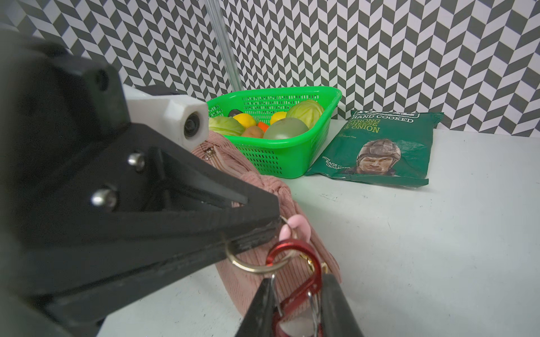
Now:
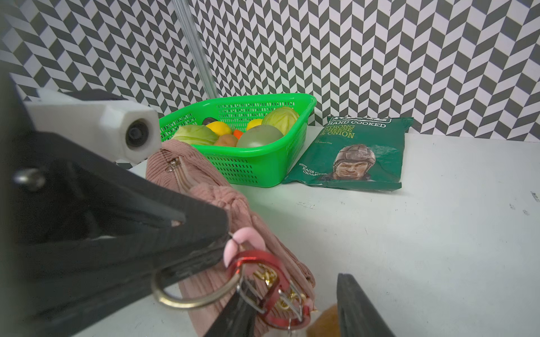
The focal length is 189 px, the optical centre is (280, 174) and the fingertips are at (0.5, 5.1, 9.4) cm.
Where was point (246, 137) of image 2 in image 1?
[272, 129]
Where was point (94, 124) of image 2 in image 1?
[160, 116]
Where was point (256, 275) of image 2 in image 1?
[301, 256]
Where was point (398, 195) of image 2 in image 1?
[424, 191]
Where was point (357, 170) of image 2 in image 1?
[382, 164]
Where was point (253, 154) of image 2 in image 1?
[280, 146]
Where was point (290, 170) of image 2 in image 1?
[313, 163]
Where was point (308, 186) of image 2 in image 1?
[331, 178]
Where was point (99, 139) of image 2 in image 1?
[163, 129]
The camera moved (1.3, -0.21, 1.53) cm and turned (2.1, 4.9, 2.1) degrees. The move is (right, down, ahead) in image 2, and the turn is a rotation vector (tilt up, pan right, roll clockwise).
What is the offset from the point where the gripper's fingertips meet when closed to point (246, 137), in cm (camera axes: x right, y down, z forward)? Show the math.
In image 1: (272, 129)
Lens distortion: small
With the camera's turn undone = (272, 129) rotated by (-2.1, -4.9, -2.1) degrees = (254, 137)
Parallax in x = 254 - 246 = 8 px, too small to triangulate
Depth ~ 32.1 cm
Right of the camera ~ -5.9 cm
Down from the camera ~ -6.0 cm
Offset = (right, down, depth) - fingertips = (-5.9, -6.0, 32.1) - (0.5, 5.1, 9.4) = (-6.4, -11.1, 22.7) cm
Would the fingertips close on that exact spot? no
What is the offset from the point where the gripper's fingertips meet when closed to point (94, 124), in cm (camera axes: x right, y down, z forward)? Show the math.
In image 1: (160, 116)
Lens distortion: small
With the camera's turn undone = (160, 116) rotated by (-2.1, -4.9, -2.1) degrees = (135, 125)
Parallax in x = 135 - 94 = 41 px
Pixels from centre = 135 - 280 = -145 px
Depth = (focal length * move right - pixels from centre * move ahead) / parallax = (189 * 1.3 - (-145) * 1.53) / 41 = (245.7 - (-221.85)) / 41 = 467.55 / 41 = 11.4 cm
Right of the camera = (x - centre x) * depth / focal length = (94 - 280) * 11.4 / 189 = -11.2 cm
Down from the camera = (y - centre y) * depth / focal length = (124 - 174) * 11.4 / 189 = -3.0 cm
Offset = (right, down, depth) - fingertips = (-11.2, -3.0, 11.4) - (0.5, 5.1, 9.4) = (-11.7, -8.1, 2.0) cm
Would the fingertips close on that exact spot? no
